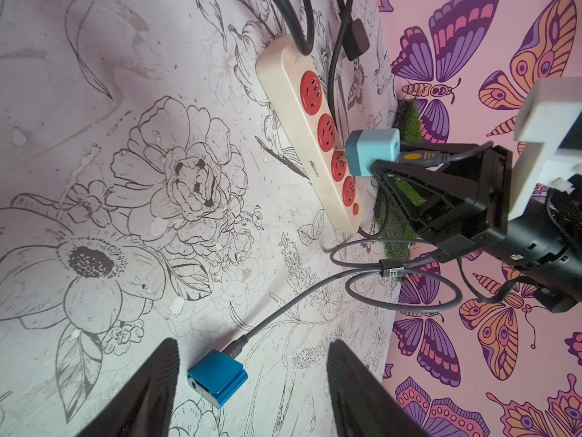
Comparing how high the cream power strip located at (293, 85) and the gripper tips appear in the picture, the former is higher.
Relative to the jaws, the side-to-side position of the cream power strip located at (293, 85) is 3 cm to the right.
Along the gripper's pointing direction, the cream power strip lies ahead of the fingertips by 18 cm.
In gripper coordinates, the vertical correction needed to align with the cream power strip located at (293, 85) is 9 cm up.
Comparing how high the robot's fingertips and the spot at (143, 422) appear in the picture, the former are higher.
